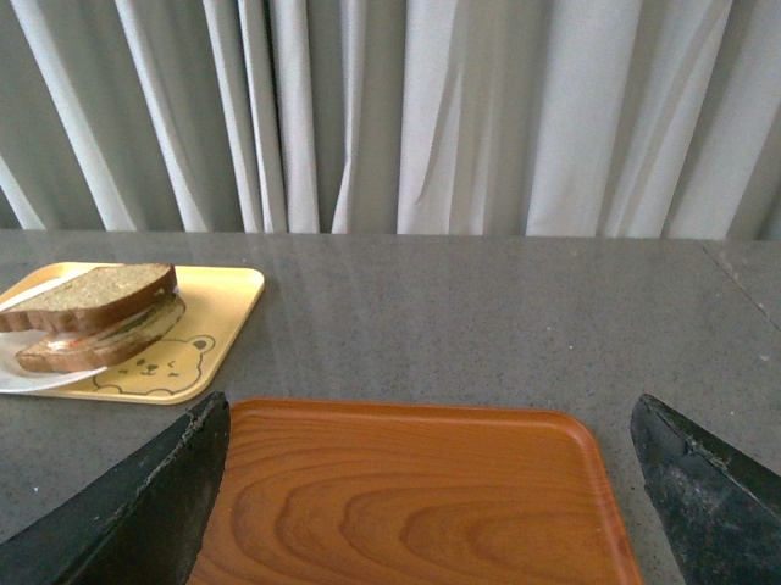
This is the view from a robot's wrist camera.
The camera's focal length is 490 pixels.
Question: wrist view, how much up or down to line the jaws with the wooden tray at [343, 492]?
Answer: 22.8 centimeters down.

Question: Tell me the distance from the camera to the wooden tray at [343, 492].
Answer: 35.1 centimeters.

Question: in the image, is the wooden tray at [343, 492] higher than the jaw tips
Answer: No.

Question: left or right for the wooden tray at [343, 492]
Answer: Left.

